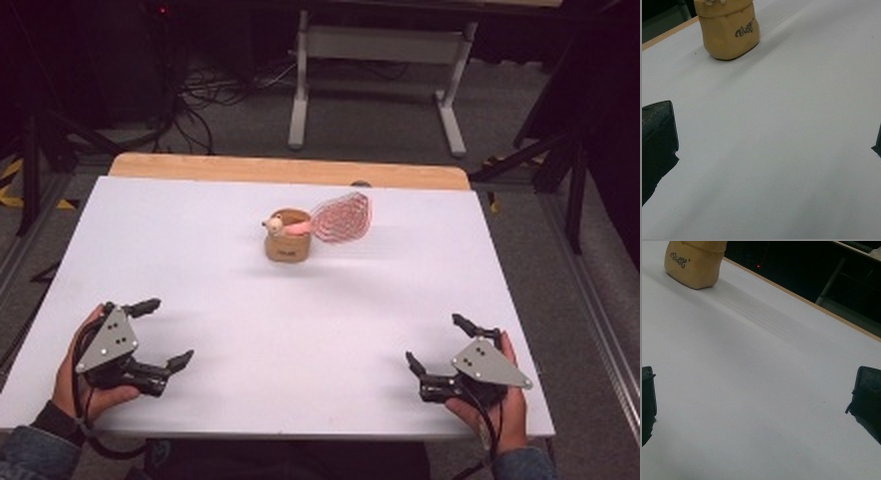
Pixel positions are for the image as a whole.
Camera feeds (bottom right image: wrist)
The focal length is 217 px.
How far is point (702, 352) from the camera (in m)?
0.215
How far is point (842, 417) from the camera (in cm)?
20.0
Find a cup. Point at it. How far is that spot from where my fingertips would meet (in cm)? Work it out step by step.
Where the fingertips would meet: pixel (752, 373), depth ≈ 11.2 cm
Cup: pixel (694, 261), depth ≈ 29.8 cm
Forward = object depth - fingertip depth = 29.8 - 11.2 = 18.6 cm
Right of the fingertips ≈ -6.5 cm
Down from the fingertips ≈ -14.3 cm
Straight-line distance = sqrt(forward^2 + right^2 + down^2) = sqrt(18.6^2 + (-6.5)^2 + (-14.3)^2) = 24.3 cm
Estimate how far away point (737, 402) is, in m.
0.177
